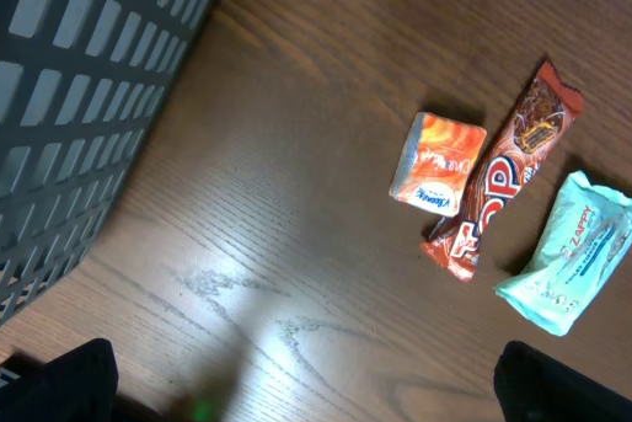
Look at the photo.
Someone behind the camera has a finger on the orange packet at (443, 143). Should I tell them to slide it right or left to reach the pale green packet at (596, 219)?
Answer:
right
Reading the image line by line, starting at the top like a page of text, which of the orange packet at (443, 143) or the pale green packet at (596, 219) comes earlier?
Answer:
the orange packet
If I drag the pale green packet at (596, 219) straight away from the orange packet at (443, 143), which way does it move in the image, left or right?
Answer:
right
